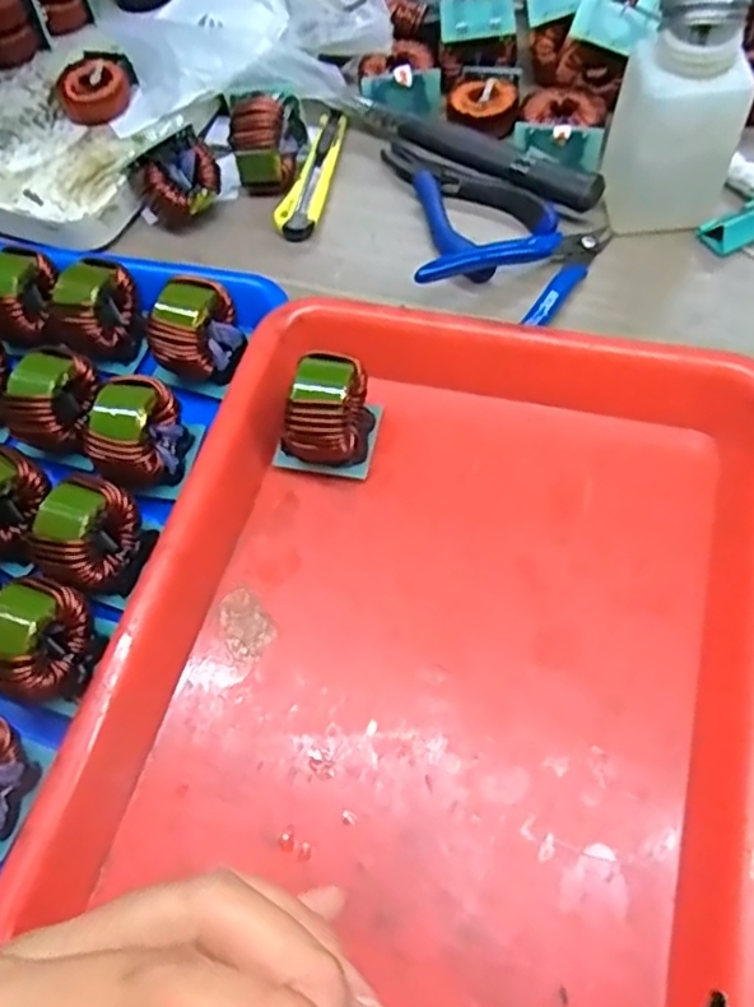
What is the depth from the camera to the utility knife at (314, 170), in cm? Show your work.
Edge pixels: (346, 116), (285, 239)
Actual size across the view ≈ 8.7 cm
Apparent size = √((346 - 285)² + (239 - 116)²) = 137 px
Focal length ≈ 740 px
Distance from the camera = focal length · actual size / apparent size = 740 · 8.7 / 137 = 47.0 cm
